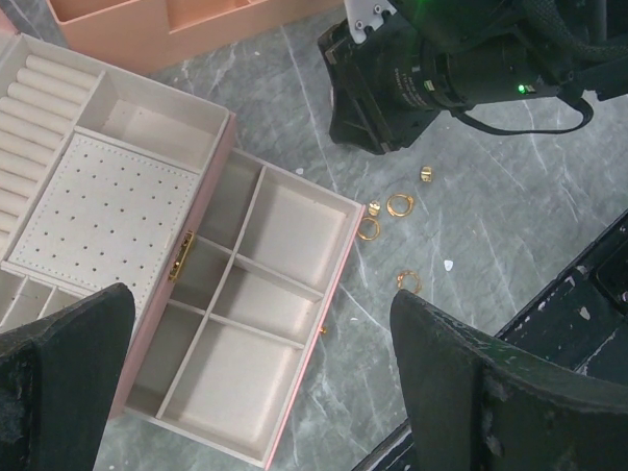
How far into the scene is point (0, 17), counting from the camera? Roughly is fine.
About 30 cm
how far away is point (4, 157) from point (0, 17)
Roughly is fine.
About 10 cm
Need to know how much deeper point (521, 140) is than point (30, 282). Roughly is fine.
About 20 cm
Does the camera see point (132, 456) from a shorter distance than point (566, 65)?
No
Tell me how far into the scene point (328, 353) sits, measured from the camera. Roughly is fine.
About 37 cm
